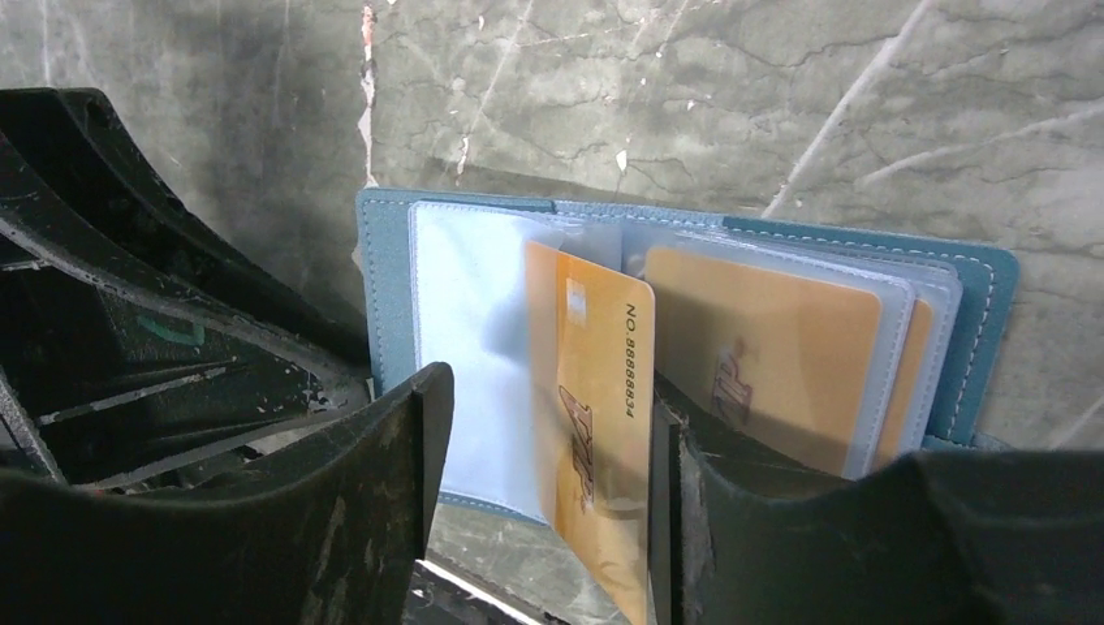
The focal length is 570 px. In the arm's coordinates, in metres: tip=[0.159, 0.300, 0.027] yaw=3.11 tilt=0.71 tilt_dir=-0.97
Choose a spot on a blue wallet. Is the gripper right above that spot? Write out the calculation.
Blue wallet: pixel (987, 266)
Where the gripper would land: (543, 378)
Offset right in the picture ≈ 0.094 m
Offset up in the picture ≈ 0.037 m
Picture right, in the arm's axes = (cos(yaw), sin(yaw)) = (cos(3.11), sin(3.11)) = (-1.000, 0.032)
Picture up, in the arm's axes = (-sin(yaw), cos(yaw)) = (-0.032, -1.000)
Move = offset right · picture right + offset up · picture up = 0.094 · (-1.000, 0.032) + 0.037 · (-0.032, -1.000) = (-0.095, -0.034) m
Target = tip + move = (0.159, 0.300) + (-0.095, -0.034) = (0.064, 0.266) m
Length of the move = √((-0.095)² + (-0.034)²) = 0.101 m
Lined up (within 0.02 m)? 0.101 ≥ 0.02, so no
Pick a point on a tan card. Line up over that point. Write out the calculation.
Tan card: pixel (764, 332)
Where the gripper would land: (543, 378)
Offset right in the picture ≈ 0.054 m
Offset up in the picture ≈ 0.021 m
Picture right, in the arm's axes = (cos(yaw), sin(yaw)) = (cos(3.11), sin(3.11)) = (-1.000, 0.032)
Picture up, in the arm's axes = (-sin(yaw), cos(yaw)) = (-0.032, -1.000)
Move = offset right · picture right + offset up · picture up = 0.054 · (-1.000, 0.032) + 0.021 · (-0.032, -1.000) = (-0.055, -0.019) m
Target = tip + move = (0.159, 0.300) + (-0.055, -0.019) = (0.104, 0.281) m
Length of the move = √((-0.055)² + (-0.019)²) = 0.058 m
Lined up already (within 0.02 m)? 0.058 ≥ 0.02, so no
